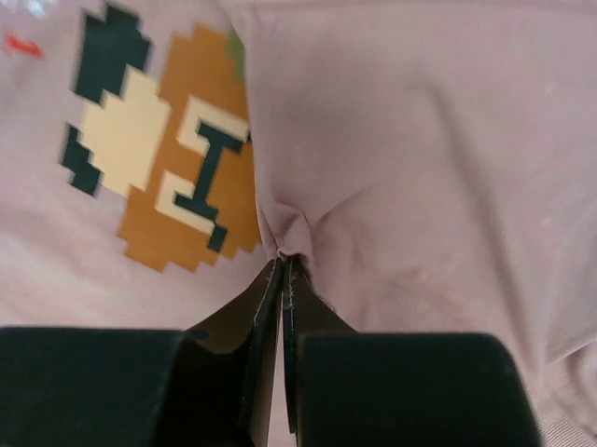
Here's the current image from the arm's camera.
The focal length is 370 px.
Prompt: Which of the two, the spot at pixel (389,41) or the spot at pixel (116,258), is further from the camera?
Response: The spot at pixel (116,258)

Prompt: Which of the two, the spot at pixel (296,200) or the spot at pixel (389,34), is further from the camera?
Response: The spot at pixel (296,200)

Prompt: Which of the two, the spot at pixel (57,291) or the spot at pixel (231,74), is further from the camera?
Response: The spot at pixel (57,291)

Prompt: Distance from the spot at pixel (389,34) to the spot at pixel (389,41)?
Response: 0.2 cm

